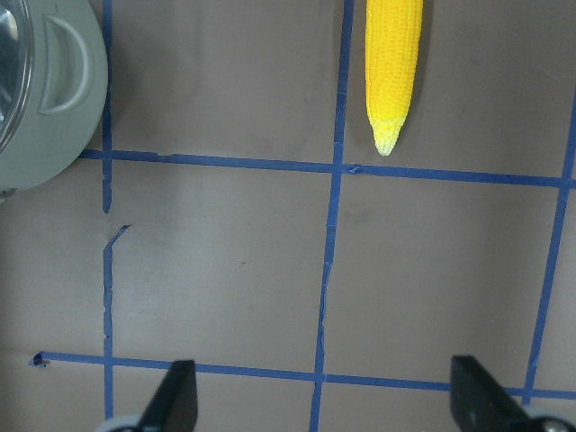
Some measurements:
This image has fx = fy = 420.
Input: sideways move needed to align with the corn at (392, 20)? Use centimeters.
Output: Right: 8 cm
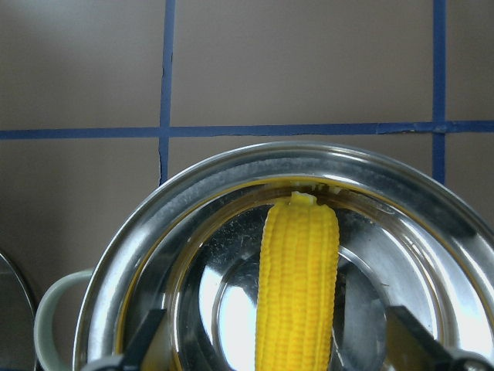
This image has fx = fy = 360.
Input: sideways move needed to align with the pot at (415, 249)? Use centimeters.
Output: Right: 9 cm
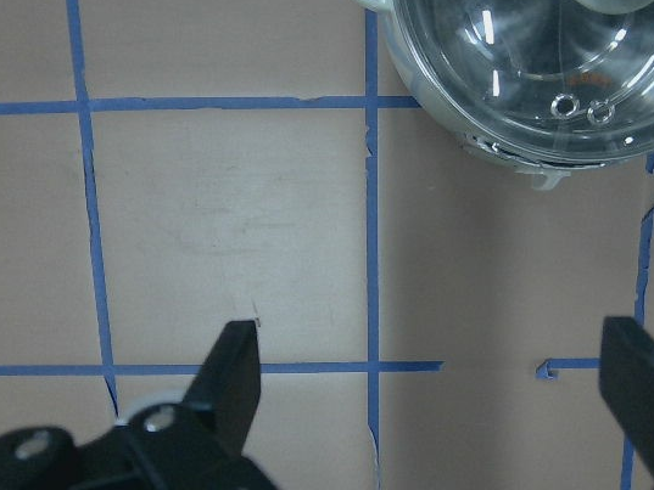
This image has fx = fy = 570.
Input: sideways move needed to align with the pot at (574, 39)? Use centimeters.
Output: Right: 12 cm
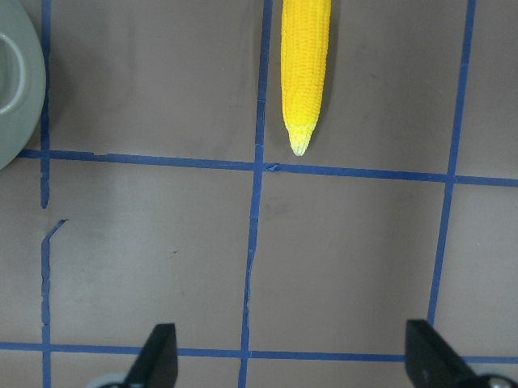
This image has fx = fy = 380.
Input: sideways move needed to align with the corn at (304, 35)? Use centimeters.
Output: Right: 3 cm
